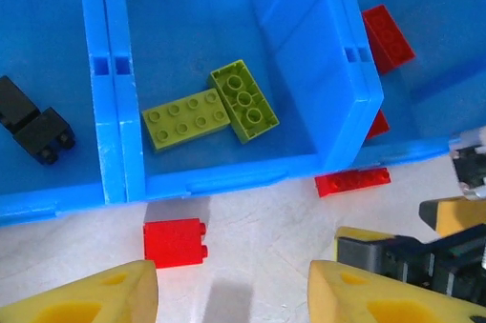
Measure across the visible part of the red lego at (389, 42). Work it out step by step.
Actual size ≈ 6.7 cm
Edge pixels: (376, 5), (398, 67)
Apparent size = √((398 - 376)² + (67 - 5)²) = 66 px
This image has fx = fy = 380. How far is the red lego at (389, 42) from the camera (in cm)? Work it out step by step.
Depth = focal length · actual size / apparent size = 380 · 6.7 / 66 = 38.6 cm
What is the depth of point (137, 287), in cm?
7.6
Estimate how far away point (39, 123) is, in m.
0.254
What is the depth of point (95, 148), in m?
0.288
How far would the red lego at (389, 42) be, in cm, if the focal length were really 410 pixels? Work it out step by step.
Depth = focal length · actual size / apparent size = 410 · 6.7 / 66 = 41.6 cm
